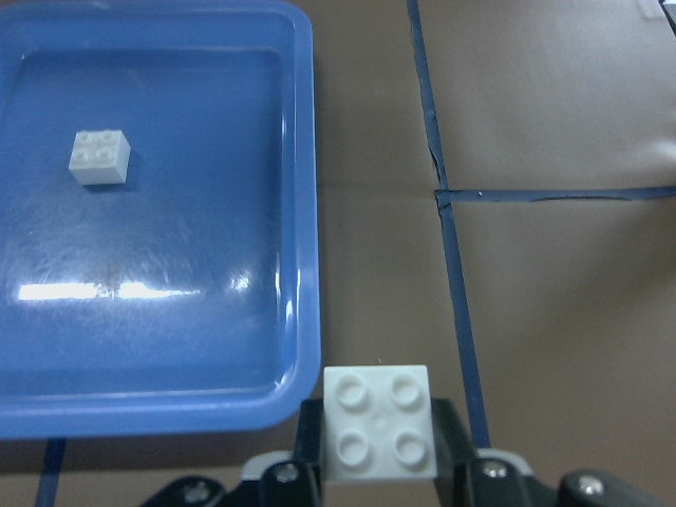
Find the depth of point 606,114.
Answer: Approximately 0.394 m.
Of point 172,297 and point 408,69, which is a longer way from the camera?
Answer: Point 408,69.
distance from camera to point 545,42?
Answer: Approximately 0.431 m.
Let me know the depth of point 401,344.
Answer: Approximately 0.301 m.
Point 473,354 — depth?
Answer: Approximately 0.300 m.
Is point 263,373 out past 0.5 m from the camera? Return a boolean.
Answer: False
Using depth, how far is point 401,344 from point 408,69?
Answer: Approximately 0.239 m.
